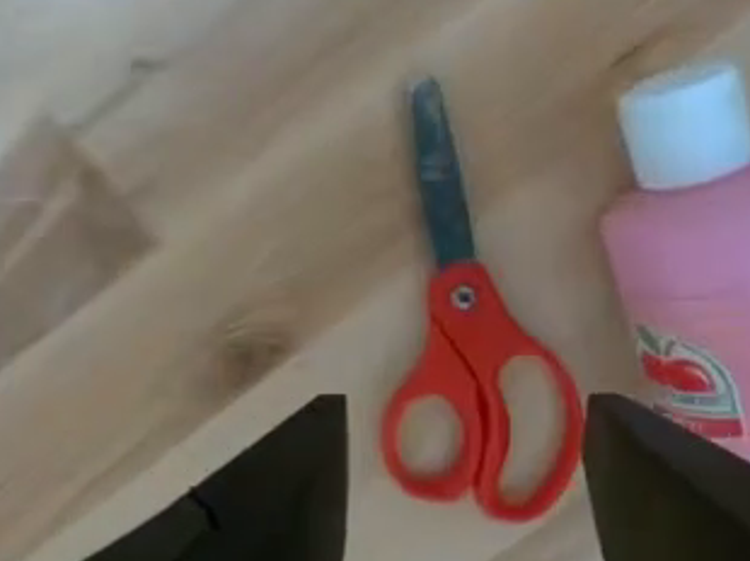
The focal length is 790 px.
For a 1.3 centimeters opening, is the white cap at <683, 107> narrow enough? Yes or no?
no

